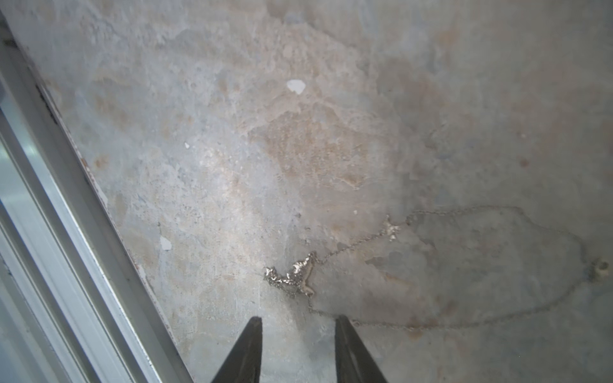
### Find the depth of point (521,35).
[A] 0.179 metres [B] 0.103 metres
B

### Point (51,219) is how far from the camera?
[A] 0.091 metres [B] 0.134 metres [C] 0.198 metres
B

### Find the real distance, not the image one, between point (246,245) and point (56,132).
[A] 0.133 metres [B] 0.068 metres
A

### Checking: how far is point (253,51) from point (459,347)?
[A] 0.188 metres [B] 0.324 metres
A

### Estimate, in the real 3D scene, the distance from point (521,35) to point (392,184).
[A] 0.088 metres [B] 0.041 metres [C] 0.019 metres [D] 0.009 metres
A

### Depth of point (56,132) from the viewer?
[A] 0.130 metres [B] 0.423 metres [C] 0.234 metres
A

